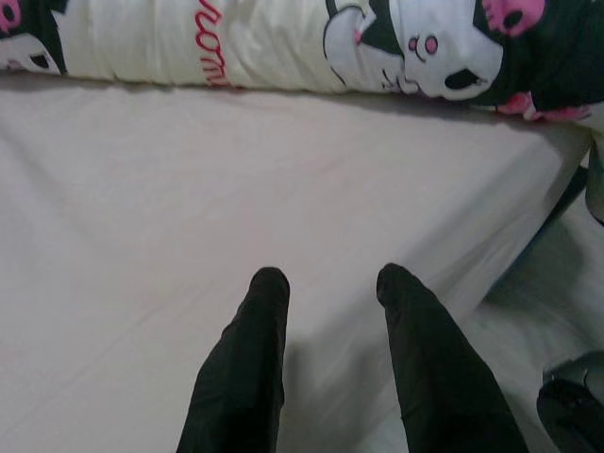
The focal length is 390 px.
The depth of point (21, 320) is 9.0 inches.
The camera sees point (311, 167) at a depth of 11.0 inches.
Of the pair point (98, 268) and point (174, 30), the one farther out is point (174, 30).
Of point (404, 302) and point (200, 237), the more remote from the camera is point (200, 237).
